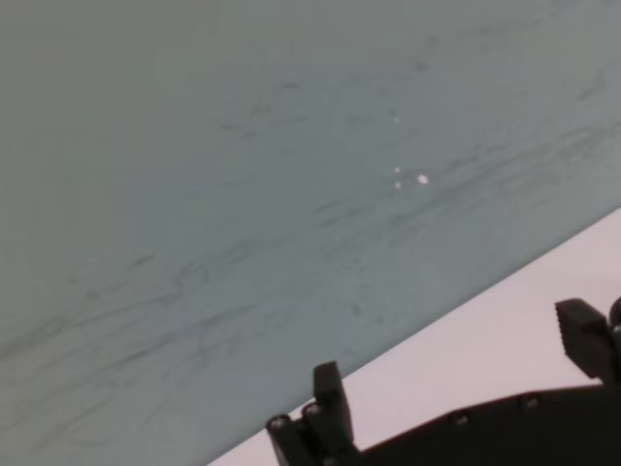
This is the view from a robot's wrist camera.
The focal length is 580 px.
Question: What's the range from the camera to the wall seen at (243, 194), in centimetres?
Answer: 45.2 centimetres

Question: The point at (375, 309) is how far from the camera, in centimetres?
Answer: 50.6 centimetres

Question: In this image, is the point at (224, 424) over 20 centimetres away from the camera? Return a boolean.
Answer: true

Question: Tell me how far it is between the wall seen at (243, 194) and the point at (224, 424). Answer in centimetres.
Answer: 17.9 centimetres

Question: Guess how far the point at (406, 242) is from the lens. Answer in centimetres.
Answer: 51.7 centimetres

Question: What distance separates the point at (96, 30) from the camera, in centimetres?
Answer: 40.2 centimetres

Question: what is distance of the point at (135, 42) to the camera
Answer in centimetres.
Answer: 41.3 centimetres

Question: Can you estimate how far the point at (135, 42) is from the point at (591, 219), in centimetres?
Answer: 47.4 centimetres

